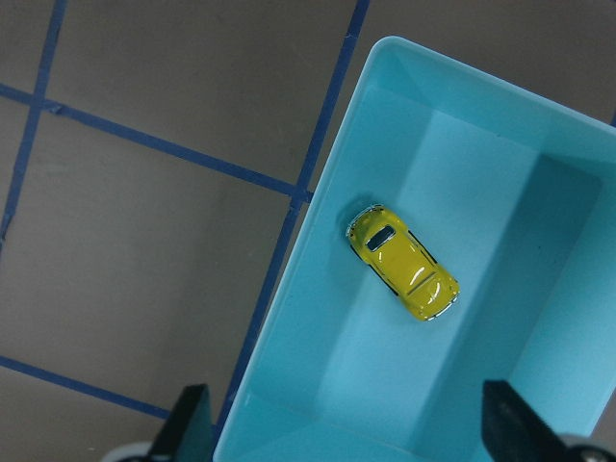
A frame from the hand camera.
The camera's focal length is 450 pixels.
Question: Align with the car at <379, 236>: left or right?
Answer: right

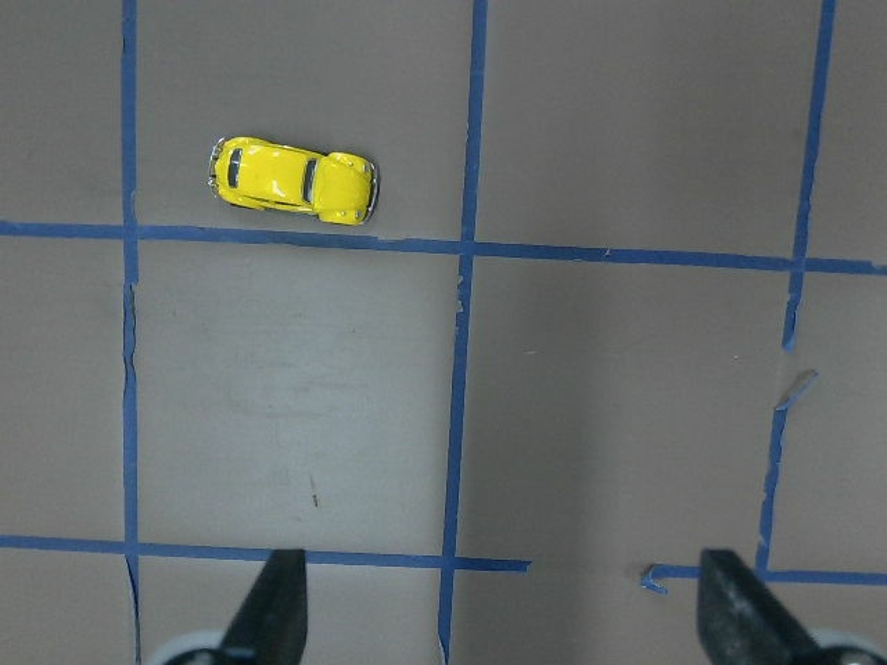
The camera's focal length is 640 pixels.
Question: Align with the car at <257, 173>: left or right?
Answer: left

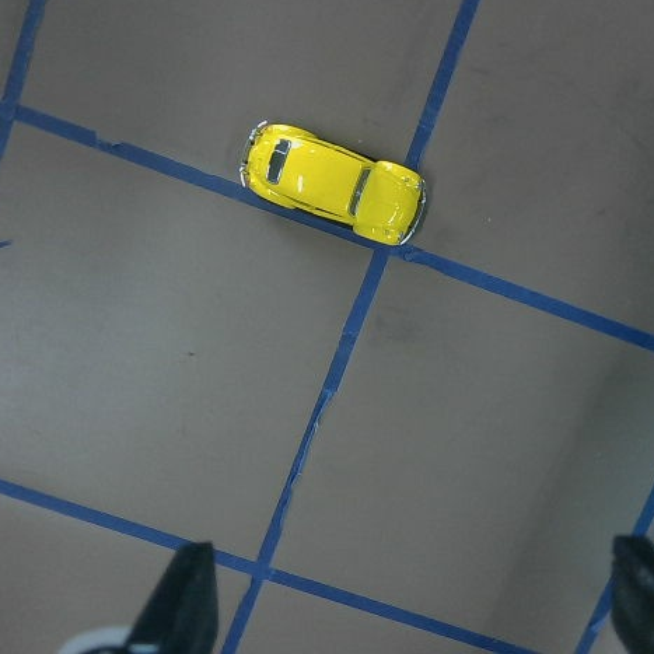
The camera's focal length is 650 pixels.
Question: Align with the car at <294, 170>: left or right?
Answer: left

